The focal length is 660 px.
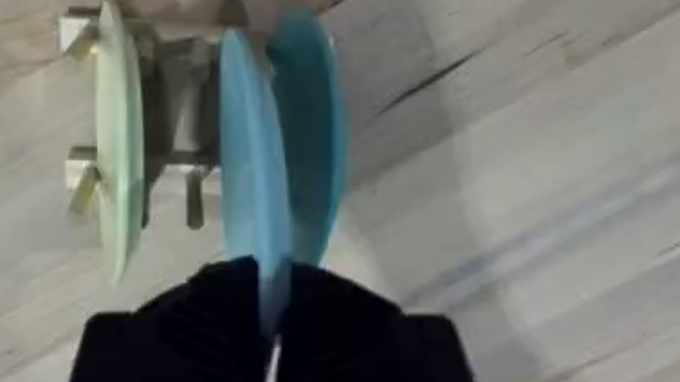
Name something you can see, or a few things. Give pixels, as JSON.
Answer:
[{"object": "light blue plate", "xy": [246, 150]}]

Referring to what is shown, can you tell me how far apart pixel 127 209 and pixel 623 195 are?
29.9 cm

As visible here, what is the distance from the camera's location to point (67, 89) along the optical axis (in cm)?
31.5

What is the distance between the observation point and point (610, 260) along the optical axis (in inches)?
16.53

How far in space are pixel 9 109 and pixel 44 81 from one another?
0.073 feet

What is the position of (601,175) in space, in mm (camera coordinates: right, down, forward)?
(147, -8, 396)

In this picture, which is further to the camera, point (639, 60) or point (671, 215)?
point (671, 215)

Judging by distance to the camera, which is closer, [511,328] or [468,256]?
[468,256]

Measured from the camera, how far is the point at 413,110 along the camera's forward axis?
1.171ft

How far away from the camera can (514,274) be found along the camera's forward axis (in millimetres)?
410

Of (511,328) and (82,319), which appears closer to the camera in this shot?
(82,319)

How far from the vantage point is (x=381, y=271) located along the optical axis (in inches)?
15.35

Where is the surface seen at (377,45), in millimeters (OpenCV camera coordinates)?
(18, -73, 340)

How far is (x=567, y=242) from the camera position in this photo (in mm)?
408

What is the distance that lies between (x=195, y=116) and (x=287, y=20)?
0.275 feet

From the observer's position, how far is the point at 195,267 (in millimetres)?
364

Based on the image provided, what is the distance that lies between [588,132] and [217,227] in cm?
21.1

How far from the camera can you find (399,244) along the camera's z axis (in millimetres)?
385
